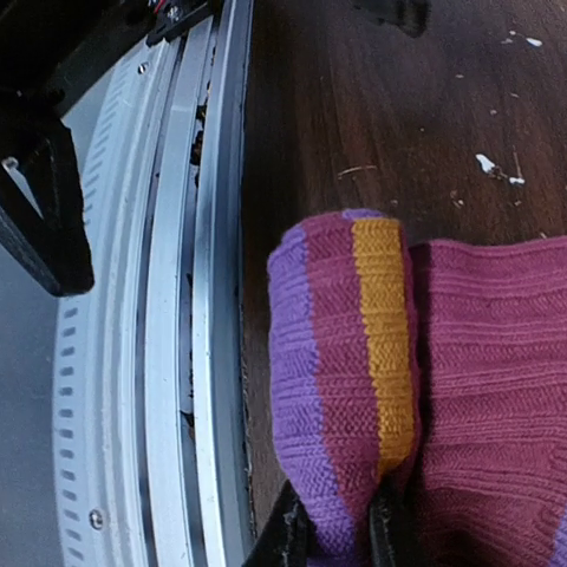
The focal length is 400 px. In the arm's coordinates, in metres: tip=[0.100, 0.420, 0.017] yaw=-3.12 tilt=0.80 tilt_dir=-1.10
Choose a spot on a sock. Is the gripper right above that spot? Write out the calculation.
Sock: pixel (340, 271)
Where the gripper would land: (357, 487)
Gap right in the image ≈ 0.012 m, after correcting for the viewing angle (in raw pixels, the point is left of the landing spot)
Gap up in the image ≈ 0.051 m
Image right, in the arm's axes = (cos(yaw), sin(yaw)) = (cos(-3.12), sin(-3.12)) = (-1.000, -0.022)
Image up, in the arm's axes = (-sin(yaw), cos(yaw)) = (0.022, -1.000)
Move = gap right * image right + gap up * image up = 0.012 * (-1.000, -0.022) + 0.051 * (0.022, -1.000) = (-0.011, -0.051) m
New position = tip + move = (0.100, 0.420) + (-0.011, -0.051) = (0.089, 0.369) m
Length of the move = sqrt((-0.011)^2 + (-0.051)^2) = 0.052 m
Lined up (within 0.02 m)? 0.052 >= 0.02, so no
